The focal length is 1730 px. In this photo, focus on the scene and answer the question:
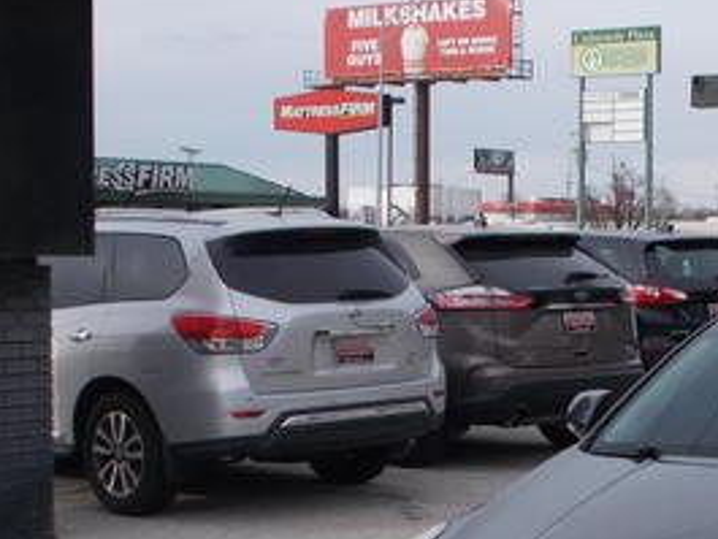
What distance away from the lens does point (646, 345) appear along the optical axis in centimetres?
1431

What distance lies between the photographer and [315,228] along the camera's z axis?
10614 millimetres

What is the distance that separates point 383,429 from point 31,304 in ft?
7.51

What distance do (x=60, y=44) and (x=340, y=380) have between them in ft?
8.19

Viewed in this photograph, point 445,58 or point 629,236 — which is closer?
point 629,236

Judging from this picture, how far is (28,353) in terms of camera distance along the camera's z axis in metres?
9.39

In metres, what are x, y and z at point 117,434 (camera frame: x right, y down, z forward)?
(-1.44, 0.99, 10.46)

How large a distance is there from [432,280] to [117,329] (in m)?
2.82

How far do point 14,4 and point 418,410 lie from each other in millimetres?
3443

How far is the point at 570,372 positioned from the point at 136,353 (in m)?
3.46

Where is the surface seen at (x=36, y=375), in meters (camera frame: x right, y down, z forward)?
(-1.72, 0.57, 9.42)

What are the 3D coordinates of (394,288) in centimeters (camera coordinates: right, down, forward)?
(22, 12, 1079)

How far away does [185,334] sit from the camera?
9.97m

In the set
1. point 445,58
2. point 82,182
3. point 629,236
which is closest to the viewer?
point 82,182

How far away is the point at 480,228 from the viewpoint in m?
12.7

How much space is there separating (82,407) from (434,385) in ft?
7.11

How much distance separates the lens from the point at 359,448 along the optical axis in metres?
10.6

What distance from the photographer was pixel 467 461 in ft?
42.8

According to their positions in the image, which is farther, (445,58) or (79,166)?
(445,58)

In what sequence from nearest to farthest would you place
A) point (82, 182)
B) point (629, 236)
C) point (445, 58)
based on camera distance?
point (82, 182) → point (629, 236) → point (445, 58)

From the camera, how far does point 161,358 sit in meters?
10.1

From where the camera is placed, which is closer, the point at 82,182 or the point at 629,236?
the point at 82,182

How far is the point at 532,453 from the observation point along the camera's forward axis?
1360 cm
